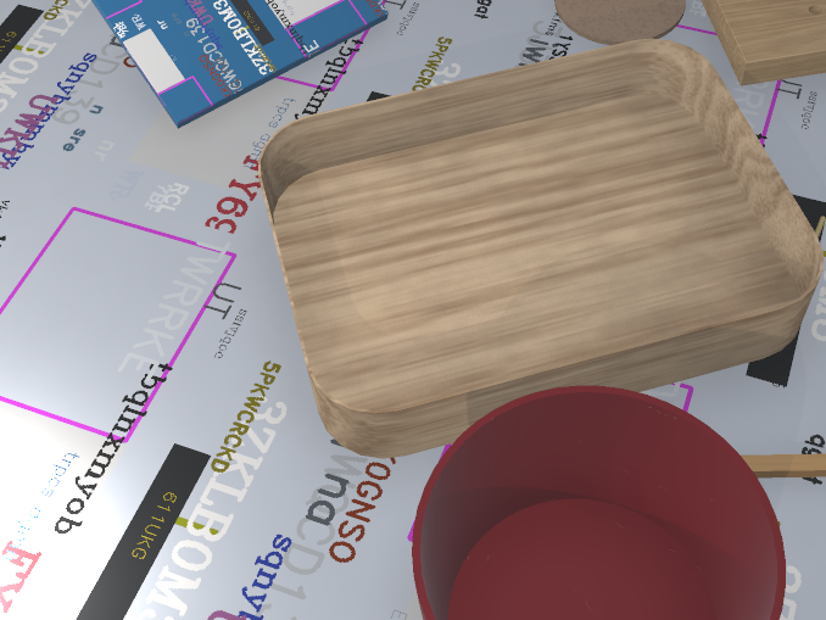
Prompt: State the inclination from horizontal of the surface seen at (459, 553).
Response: about 80 degrees

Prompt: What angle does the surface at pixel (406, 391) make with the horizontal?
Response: about 0 degrees

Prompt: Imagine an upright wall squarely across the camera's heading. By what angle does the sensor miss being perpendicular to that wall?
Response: about 34 degrees

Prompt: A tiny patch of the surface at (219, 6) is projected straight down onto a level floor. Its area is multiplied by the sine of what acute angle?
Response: about 69 degrees

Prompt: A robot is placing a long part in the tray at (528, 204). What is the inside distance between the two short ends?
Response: about 27.9 cm

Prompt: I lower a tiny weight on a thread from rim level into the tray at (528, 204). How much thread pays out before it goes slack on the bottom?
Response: about 4.8 cm

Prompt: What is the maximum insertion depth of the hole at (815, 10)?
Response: about 0.4 cm

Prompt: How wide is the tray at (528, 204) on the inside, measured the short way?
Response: about 20.7 cm

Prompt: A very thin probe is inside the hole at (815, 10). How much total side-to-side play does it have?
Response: about 0.9 cm

